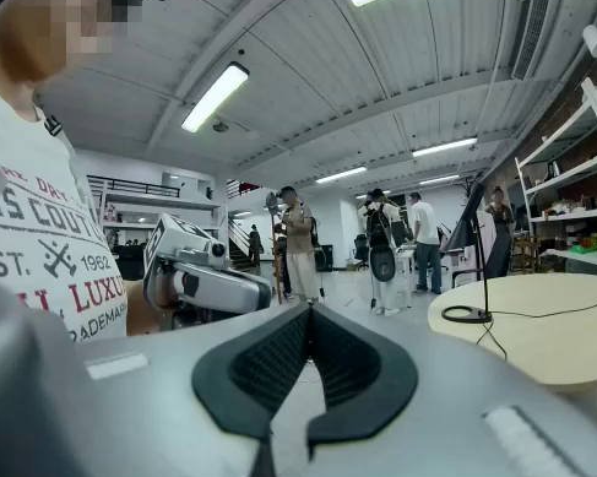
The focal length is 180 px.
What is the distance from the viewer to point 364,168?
3.497 metres

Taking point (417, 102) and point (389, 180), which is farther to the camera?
point (389, 180)

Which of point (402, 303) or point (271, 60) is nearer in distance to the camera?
point (271, 60)

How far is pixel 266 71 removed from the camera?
4.960 feet

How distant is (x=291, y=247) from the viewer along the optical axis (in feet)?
8.883

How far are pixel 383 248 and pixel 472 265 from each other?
139.0cm

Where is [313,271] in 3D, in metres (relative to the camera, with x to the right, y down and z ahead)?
(0.209, 0.481, 2.663)

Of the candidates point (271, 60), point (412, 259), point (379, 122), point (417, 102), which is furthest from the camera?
point (412, 259)

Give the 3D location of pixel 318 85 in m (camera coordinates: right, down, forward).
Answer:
(0.206, -1.808, 1.742)

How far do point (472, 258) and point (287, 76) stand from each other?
336.4 cm

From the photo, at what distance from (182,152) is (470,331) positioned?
437.4cm

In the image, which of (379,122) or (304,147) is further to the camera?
(304,147)

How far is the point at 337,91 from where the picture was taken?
1.837 metres

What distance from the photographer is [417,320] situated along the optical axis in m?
1.978

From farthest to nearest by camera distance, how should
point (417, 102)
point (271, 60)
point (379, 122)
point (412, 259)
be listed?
point (412, 259), point (379, 122), point (417, 102), point (271, 60)

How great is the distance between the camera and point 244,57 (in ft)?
4.217

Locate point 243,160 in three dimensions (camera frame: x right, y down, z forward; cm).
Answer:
(-122.2, -167.5, 371.5)

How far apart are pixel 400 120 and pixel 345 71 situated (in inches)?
57.85

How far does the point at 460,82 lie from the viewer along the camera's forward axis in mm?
1256

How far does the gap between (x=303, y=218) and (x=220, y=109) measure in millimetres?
1927

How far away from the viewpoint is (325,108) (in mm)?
2189

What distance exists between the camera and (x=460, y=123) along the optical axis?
217.6 centimetres

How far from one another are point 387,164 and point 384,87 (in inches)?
95.25
